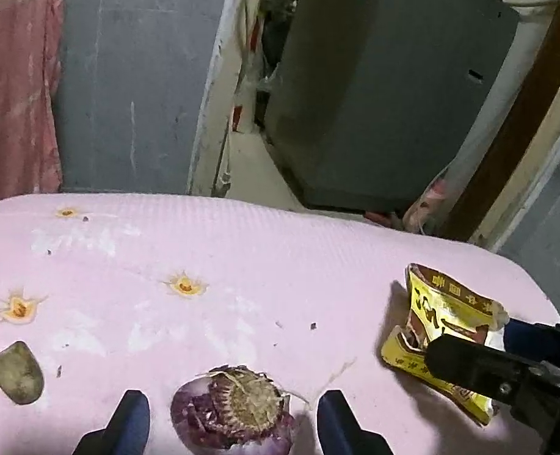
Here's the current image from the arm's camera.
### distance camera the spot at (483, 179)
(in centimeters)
88.0 cm or so.

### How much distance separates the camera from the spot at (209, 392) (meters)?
Around 0.111 m.

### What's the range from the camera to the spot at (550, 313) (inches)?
Somewhere near 9.4 in.

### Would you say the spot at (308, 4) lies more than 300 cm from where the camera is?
No.

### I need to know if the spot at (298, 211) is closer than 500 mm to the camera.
No.

